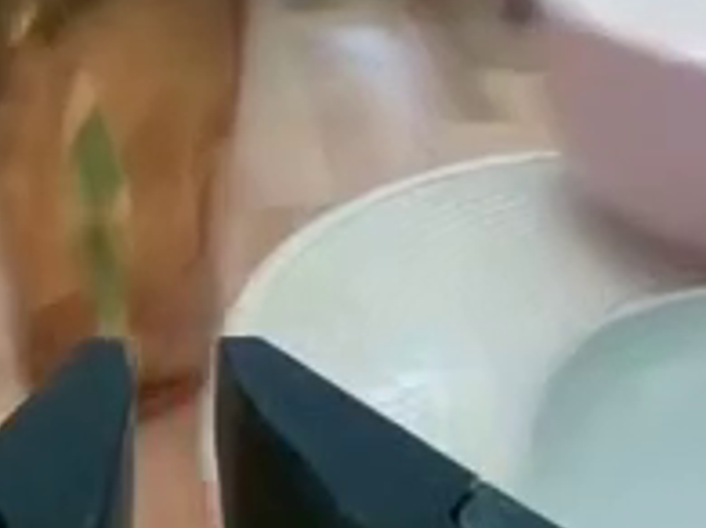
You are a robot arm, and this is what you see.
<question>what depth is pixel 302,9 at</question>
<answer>It's roughly 26.8 in from the lens.</answer>
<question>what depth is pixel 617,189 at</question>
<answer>It's roughly 16.8 in from the lens.</answer>
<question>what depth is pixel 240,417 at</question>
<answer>It's roughly 3.7 in from the lens.</answer>
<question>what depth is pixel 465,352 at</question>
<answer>It's roughly 15.5 in from the lens.</answer>
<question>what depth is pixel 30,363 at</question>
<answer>It's roughly 13.4 in from the lens.</answer>
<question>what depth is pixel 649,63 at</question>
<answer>It's roughly 14.9 in from the lens.</answer>
